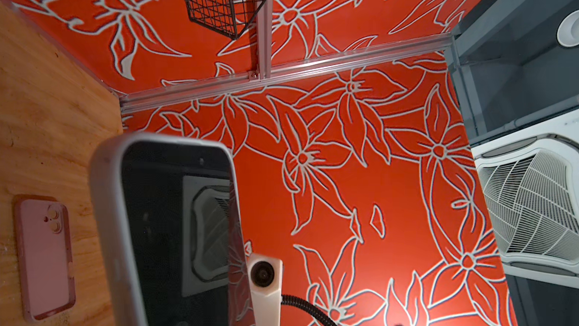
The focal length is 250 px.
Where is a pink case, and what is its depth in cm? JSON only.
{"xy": [45, 257], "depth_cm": 34.4}
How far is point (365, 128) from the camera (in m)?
0.715
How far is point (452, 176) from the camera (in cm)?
70.3
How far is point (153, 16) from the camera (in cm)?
47.5
